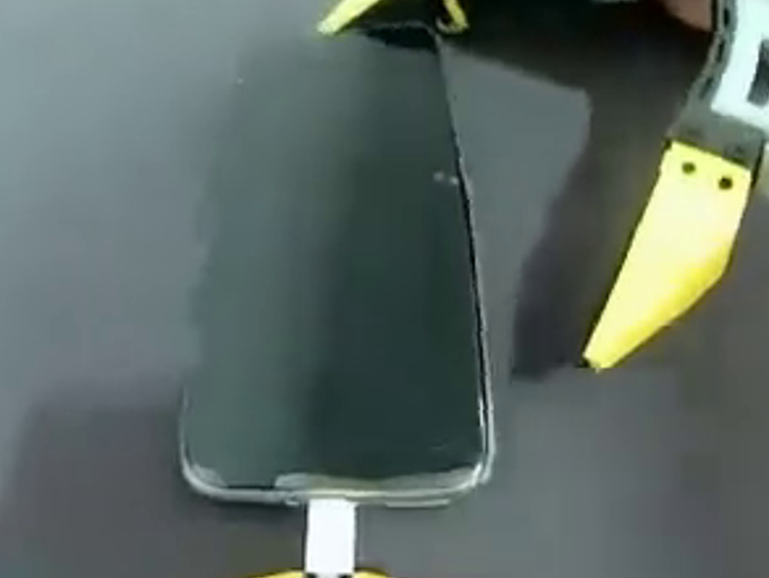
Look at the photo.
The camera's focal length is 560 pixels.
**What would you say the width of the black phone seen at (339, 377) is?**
7.9 cm.

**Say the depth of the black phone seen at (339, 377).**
14.2 cm.

